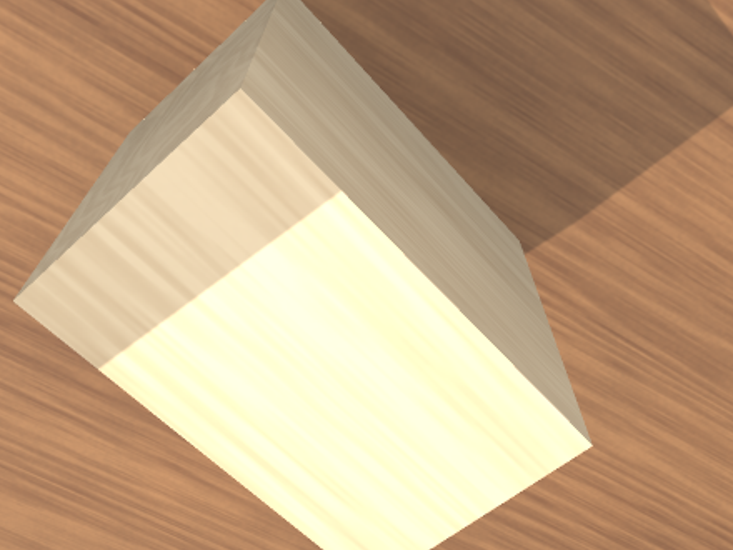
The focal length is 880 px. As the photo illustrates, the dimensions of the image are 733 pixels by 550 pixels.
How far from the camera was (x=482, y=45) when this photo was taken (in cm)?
10.9

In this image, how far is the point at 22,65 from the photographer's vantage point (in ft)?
0.361

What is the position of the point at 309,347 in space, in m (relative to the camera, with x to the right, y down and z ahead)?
(-0.005, 0.006, 0.078)

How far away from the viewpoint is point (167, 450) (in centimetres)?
13.9

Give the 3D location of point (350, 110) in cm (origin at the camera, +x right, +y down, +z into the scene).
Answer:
(-0.2, -1.7, 9.1)

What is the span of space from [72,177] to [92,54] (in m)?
0.017

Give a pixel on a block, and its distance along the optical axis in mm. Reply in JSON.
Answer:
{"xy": [315, 300], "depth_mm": 76}

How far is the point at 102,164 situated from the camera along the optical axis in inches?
4.58

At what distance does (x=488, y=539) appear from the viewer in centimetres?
14.9

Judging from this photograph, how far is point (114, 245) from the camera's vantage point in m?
0.073

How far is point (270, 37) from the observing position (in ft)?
0.275

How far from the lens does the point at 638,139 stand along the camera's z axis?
115 mm
